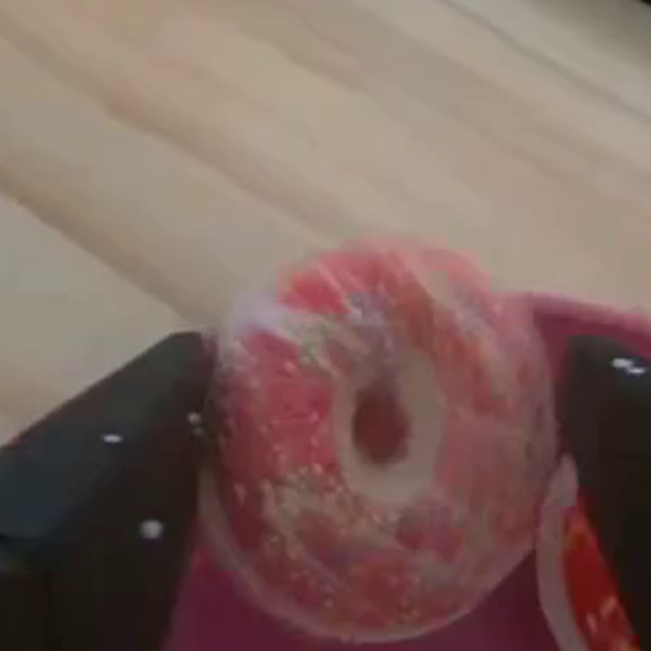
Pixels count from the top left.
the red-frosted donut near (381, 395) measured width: 4.1 centimetres
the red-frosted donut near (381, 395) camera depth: 10.6 centimetres
